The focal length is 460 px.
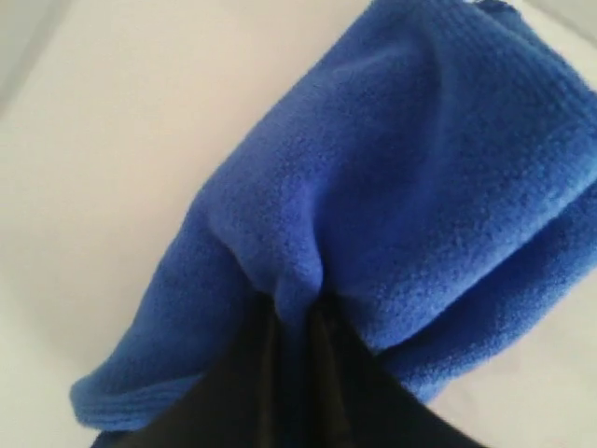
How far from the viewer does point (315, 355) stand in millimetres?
85

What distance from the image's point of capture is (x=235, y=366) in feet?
0.265

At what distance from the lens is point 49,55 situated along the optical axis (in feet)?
0.532

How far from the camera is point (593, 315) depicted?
13.9 cm

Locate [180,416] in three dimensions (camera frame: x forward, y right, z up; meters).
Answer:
(0.065, -0.016, -0.029)

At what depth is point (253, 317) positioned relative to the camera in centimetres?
10.1

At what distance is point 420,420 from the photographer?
0.061 metres

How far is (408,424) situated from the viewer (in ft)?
0.197

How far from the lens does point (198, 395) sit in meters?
0.071

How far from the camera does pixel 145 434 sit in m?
0.060
